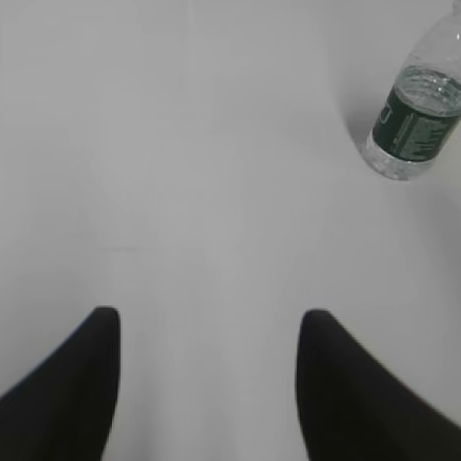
1. How far is the bottle at 438,82 from where the fingertips are?
I'd put it at 0.355m.
